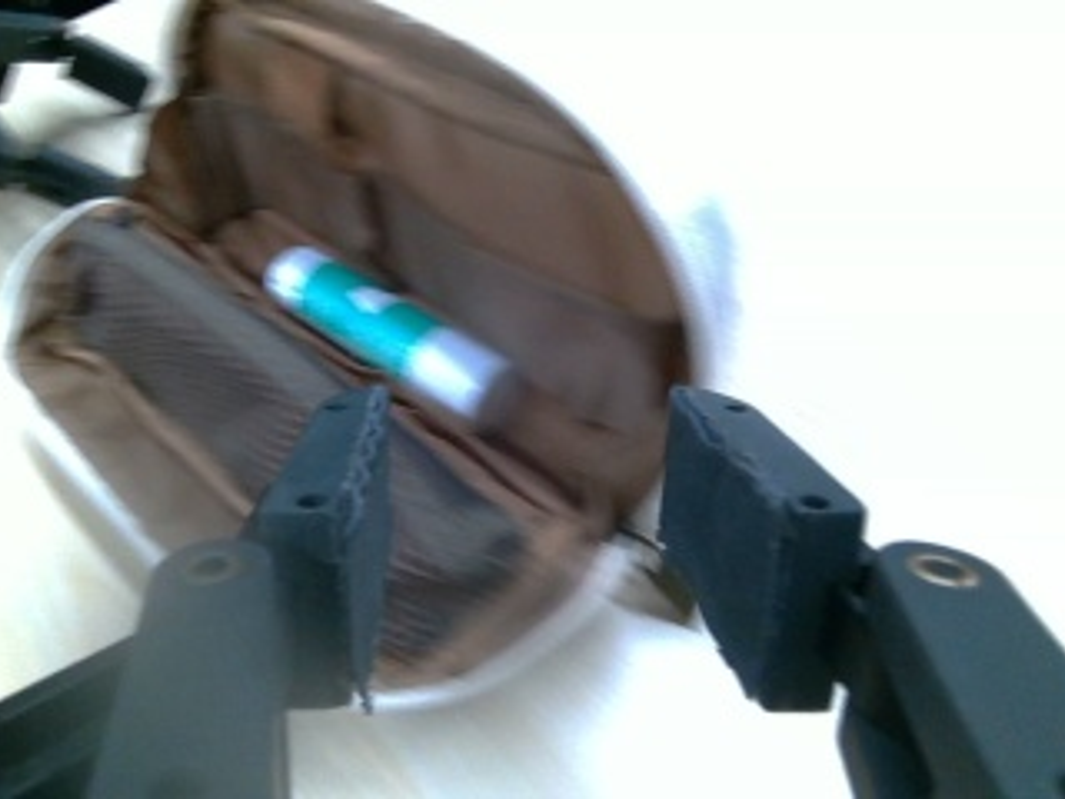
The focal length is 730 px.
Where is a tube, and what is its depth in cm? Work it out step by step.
Pixel: (404, 337)
Opposite edges: (369, 360), (405, 300)
Size in pixels = √((405 − 369)² + (360 − 300)²) = 70 px
Actual size ≈ 2.2 cm
Depth = focal length × actual size ÷ size in pixels = 730 × 2.2 ÷ 70 = 22.9 cm
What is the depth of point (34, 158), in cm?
30.2
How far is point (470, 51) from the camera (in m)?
0.166
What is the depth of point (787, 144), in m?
0.308
